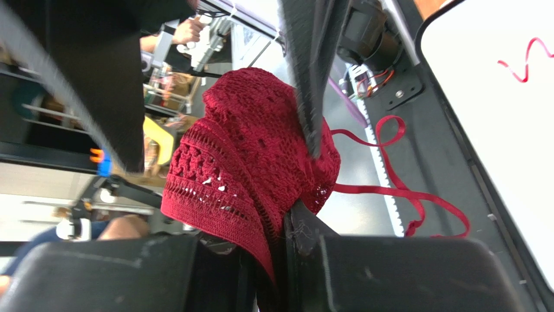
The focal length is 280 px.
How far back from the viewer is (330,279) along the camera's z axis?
3.1cm

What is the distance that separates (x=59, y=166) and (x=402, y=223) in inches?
160.35

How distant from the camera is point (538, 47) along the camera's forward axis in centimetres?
20.6

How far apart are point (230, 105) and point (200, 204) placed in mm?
39

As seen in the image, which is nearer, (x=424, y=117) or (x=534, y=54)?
(x=534, y=54)

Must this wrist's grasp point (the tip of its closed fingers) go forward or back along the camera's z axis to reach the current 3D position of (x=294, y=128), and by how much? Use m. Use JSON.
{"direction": "back", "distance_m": 0.039}

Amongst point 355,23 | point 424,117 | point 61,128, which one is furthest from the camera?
point 61,128

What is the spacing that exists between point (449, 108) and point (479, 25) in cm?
7.1

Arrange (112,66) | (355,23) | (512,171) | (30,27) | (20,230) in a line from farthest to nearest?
(20,230) → (355,23) → (512,171) → (112,66) → (30,27)

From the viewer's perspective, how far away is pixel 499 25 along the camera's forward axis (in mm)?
215

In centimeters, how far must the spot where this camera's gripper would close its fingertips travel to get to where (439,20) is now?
21.4

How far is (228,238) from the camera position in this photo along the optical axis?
0.074m

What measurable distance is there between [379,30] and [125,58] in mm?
391

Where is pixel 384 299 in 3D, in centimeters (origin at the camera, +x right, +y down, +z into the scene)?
(1.2, 1.5, 3.0)

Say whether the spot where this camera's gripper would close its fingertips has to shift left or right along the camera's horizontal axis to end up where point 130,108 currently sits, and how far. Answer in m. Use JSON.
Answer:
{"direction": "left", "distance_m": 0.070}

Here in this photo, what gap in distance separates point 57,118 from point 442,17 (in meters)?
4.774

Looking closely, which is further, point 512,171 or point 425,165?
point 425,165

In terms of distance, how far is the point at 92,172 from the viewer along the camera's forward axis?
351.6cm

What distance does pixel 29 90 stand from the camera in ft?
11.832

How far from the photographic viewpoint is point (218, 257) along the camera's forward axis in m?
0.044

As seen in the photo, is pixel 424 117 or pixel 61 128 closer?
pixel 424 117

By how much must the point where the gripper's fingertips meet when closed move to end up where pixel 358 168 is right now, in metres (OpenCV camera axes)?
(0.158, 0.008, 0.368)

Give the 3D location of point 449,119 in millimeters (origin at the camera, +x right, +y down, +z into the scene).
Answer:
(254, -51, 398)

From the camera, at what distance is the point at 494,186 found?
0.859 feet

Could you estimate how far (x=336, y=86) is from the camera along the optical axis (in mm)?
592

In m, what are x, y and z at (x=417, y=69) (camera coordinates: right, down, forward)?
(0.235, -0.140, 0.453)

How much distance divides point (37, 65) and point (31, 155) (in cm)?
430.1
